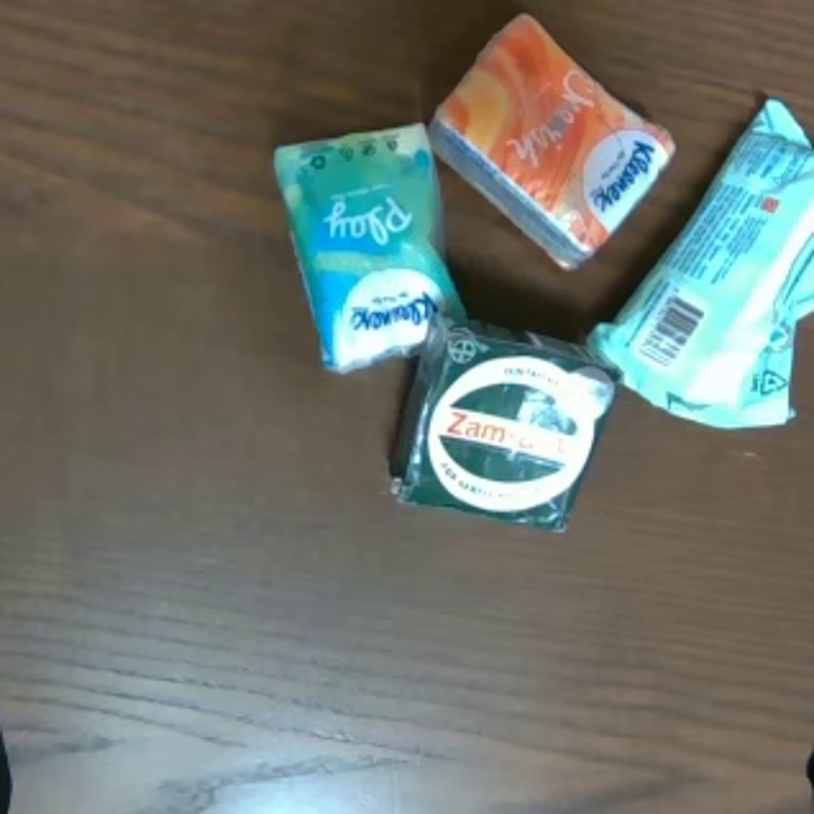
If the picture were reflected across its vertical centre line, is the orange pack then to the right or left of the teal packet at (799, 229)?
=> right
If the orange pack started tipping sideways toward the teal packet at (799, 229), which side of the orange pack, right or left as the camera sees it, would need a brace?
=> right
